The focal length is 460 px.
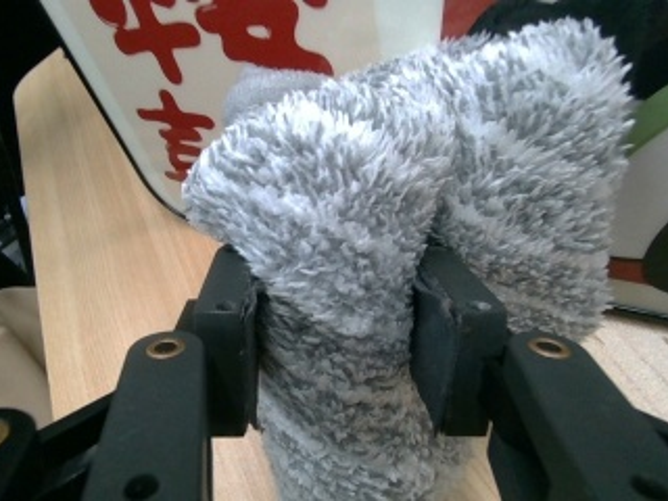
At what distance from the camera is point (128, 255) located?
0.24 meters

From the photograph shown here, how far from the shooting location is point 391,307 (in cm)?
8.5

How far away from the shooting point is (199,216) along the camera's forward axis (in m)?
0.09

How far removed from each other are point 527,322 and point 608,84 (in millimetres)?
48

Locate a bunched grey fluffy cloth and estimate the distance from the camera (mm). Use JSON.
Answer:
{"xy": [406, 209], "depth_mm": 83}

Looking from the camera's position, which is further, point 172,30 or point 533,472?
point 172,30

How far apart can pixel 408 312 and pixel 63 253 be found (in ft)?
0.81

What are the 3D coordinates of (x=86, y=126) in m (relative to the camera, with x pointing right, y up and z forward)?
(-0.185, 0.093, 0.323)

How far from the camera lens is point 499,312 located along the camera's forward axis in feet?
0.24

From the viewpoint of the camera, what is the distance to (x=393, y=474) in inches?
3.69

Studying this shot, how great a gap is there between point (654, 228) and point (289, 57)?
0.356ft

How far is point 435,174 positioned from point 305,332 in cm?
3.8

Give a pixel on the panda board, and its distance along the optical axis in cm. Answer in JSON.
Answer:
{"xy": [289, 40], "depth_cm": 12.8}

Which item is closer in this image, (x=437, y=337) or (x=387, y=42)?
(x=437, y=337)

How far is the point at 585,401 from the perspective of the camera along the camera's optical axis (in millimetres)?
62

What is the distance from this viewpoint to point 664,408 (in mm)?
136

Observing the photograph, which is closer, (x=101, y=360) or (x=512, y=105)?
(x=512, y=105)

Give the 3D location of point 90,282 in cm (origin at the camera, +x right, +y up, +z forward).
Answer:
(-13.5, -1.8, 24.1)

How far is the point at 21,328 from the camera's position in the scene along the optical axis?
0.891 feet
